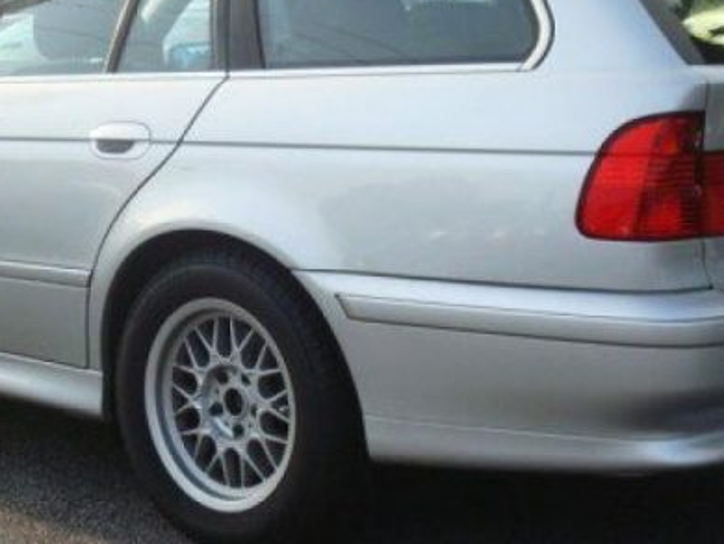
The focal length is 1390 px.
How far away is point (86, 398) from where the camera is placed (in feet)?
11.9

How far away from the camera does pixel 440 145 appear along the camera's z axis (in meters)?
2.90

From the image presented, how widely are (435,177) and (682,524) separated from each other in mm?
1296

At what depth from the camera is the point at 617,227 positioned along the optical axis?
8.89 ft

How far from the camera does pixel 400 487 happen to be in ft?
12.8

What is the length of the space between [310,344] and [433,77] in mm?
646

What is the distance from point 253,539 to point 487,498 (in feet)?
2.62

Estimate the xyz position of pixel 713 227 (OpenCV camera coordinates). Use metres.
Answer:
(0.69, -0.09, 2.75)

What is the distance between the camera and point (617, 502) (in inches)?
148

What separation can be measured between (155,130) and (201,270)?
0.39m

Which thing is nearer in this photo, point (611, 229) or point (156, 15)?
point (611, 229)

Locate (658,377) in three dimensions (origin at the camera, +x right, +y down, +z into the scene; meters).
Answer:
(0.56, 0.20, 2.68)

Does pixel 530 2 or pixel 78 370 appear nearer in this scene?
pixel 530 2

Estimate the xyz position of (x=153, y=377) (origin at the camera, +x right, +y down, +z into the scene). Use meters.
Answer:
(-0.53, 0.27, 3.46)

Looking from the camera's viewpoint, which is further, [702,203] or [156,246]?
[156,246]

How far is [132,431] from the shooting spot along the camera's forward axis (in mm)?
3512

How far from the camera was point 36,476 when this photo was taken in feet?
13.0

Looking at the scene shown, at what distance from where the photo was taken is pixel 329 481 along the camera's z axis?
316cm

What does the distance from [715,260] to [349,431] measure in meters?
0.90

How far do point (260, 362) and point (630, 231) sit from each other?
1000mm

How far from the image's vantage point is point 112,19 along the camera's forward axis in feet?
12.0
